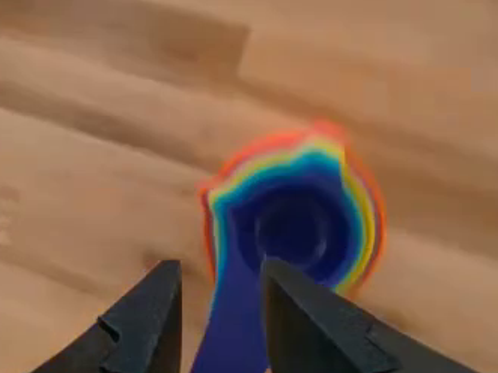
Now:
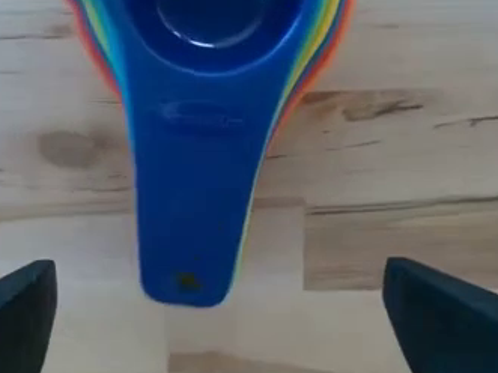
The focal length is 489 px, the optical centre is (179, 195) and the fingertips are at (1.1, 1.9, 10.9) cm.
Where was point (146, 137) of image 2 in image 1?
[222, 309]
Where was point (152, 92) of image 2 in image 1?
[235, 286]
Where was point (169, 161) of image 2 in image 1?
[230, 328]
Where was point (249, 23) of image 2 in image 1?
[305, 262]
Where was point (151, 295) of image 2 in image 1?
out of view
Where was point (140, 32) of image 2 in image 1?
[240, 249]
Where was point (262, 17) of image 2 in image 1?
[313, 264]
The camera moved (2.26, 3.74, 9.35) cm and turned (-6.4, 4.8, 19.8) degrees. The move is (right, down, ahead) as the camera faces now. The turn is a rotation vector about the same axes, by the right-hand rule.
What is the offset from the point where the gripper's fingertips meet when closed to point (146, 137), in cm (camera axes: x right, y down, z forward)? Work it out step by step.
In image 1: (222, 309)
Lens distortion: small
With the camera's turn undone = (222, 309) rotated by (6.4, -4.8, -19.8) degrees = (207, 239)
Shift in y = 239 - 137 = 102 px
Pixels from centre = 239 - 195 = 44 px
Depth = (focal length * move down - pixels from centre * move ahead) / shift = (489 * 3.74 - 44 * 9.35) / 102 = (1828.86 - 411.4) / 102 = 1417.46 / 102 = 13.9 cm
Right of the camera = (x - centre x) * depth / focal length = (146 - 179) * 13.9 / 489 = -0.9 cm
Down from the camera = (y - centre y) * depth / focal length = (137 - 195) * 13.9 / 489 = -1.6 cm
Offset = (right, down, depth) - fingertips = (-0.9, -1.6, 13.9) - (1.1, 1.9, 10.9) = (-2.0, -3.5, 3.0) cm
Between the fingers? no
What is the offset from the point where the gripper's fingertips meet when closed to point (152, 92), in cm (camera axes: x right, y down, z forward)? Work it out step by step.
In image 1: (235, 286)
Lens distortion: small
With the camera's turn undone = (235, 286) rotated by (6.4, -4.8, -19.8) degrees = (212, 214)
Shift in y = 214 - 92 = 122 px
Pixels from centre = 214 - 195 = 19 px
Depth = (focal length * move down - pixels from centre * move ahead) / shift = (489 * 3.74 - 19 * 9.35) / 122 = (1828.86 - 177.65) / 122 = 1651.21 / 122 = 13.5 cm
Right of the camera = (x - centre x) * depth / focal length = (152 - 179) * 13.5 / 489 = -0.7 cm
Down from the camera = (y - centre y) * depth / focal length = (92 - 195) * 13.5 / 489 = -2.8 cm
Offset = (right, down, depth) - fingertips = (-0.7, -2.8, 13.5) - (1.1, 1.9, 10.9) = (-1.8, -4.7, 2.6) cm
Between the fingers? no
